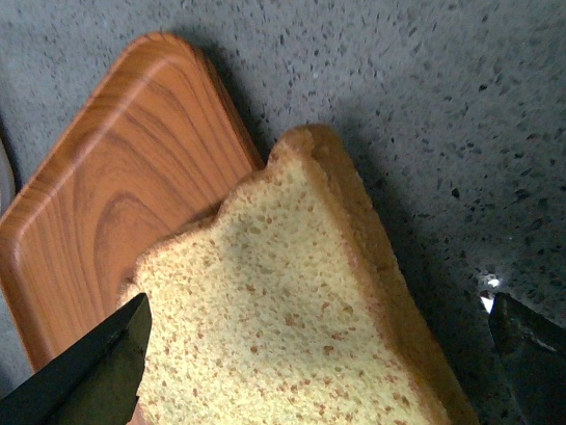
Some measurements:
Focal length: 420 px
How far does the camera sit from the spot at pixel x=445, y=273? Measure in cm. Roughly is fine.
12
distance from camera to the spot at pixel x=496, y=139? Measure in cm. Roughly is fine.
11
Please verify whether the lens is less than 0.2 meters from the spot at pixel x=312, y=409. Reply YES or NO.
YES.
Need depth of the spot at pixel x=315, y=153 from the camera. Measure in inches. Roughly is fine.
4
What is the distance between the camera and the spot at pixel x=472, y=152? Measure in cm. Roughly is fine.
11
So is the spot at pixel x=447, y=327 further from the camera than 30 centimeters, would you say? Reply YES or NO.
NO.
